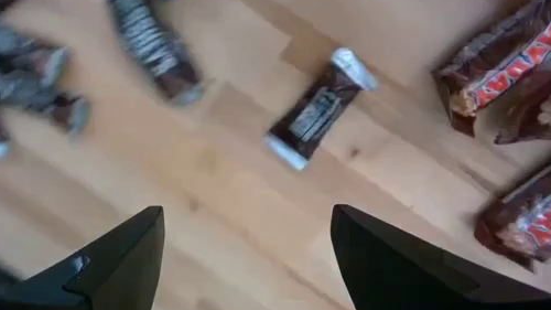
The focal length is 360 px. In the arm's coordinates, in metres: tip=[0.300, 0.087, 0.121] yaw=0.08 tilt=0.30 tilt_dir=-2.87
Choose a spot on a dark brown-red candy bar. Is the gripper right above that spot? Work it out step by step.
Dark brown-red candy bar: at (517, 44)
Where the gripper would land: (299, 115)
Offset right in the image ≈ 0.100 m
Offset up in the image ≈ 0.045 m
Image right, in the arm's axes = (cos(yaw), sin(yaw)) = (cos(0.08), sin(0.08)) = (0.997, 0.080)
Image up, in the arm's axes = (-sin(yaw), cos(yaw)) = (-0.080, 0.997)
Move = offset right × image right + offset up × image up = 0.100 × (0.997, 0.080) + 0.045 × (-0.080, 0.997) = (0.096, 0.053) m
Goal = tip + move = (0.300, 0.087) + (0.096, 0.053) = (0.396, 0.140) m
Distance to move = √(0.096² + 0.053²) = 0.110 m
Lined up (within 0.02 m)? 0.110 ≥ 0.02, so no
